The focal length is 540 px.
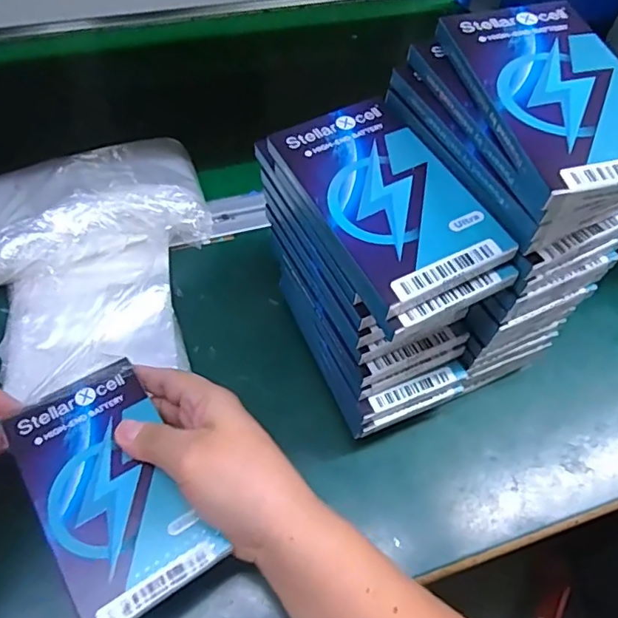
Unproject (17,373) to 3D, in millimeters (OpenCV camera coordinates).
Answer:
(-196, 43, 359)

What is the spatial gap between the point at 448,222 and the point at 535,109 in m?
0.066

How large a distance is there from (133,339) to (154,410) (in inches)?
3.34

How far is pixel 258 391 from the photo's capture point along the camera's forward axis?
37.9cm

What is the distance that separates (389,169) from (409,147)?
0.071 feet

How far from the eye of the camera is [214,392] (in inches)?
11.66

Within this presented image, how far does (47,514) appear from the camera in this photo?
278 mm

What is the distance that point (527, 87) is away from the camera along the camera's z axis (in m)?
0.261

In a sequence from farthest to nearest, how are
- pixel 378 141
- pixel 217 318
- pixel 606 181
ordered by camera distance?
pixel 217 318, pixel 378 141, pixel 606 181

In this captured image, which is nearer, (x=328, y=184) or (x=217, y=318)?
(x=328, y=184)

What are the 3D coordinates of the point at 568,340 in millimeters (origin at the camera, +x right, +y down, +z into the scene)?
(209, 25, 434)

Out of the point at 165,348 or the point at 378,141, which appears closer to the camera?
the point at 378,141

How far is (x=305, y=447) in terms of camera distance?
1.187ft

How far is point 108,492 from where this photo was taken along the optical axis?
29.0cm

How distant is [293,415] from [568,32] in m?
0.282

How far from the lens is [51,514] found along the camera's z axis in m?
0.279

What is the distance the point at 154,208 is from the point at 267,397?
174 millimetres

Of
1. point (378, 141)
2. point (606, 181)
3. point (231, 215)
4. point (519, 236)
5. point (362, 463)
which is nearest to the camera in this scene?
point (606, 181)

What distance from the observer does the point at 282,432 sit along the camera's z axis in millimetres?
365

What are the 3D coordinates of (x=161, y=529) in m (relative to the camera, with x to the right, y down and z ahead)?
(-0.078, 0.116, 0.283)

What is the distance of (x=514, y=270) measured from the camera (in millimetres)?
280

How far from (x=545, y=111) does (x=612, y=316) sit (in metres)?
0.262

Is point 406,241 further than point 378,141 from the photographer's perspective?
No
